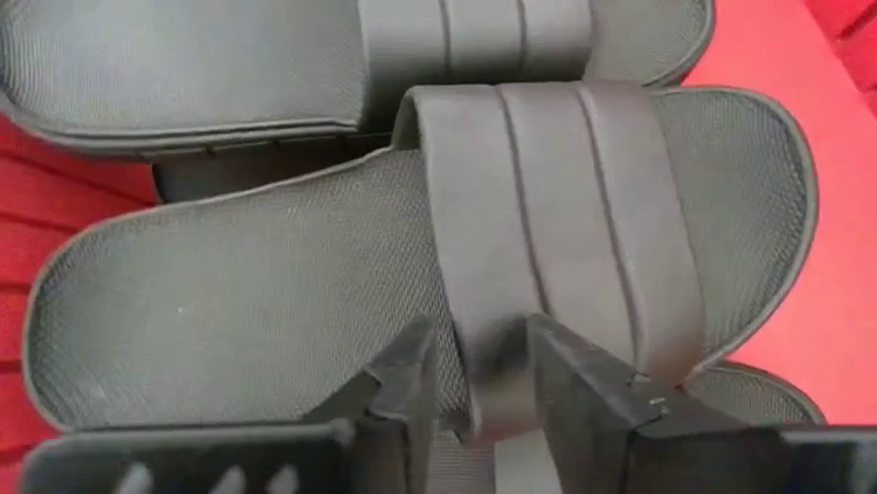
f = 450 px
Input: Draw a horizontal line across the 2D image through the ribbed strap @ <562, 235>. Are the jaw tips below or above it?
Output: Below
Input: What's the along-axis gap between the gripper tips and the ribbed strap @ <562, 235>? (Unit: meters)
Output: 0.013 meters
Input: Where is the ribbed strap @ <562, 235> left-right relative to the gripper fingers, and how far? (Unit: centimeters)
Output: Right by 2.1 centimeters
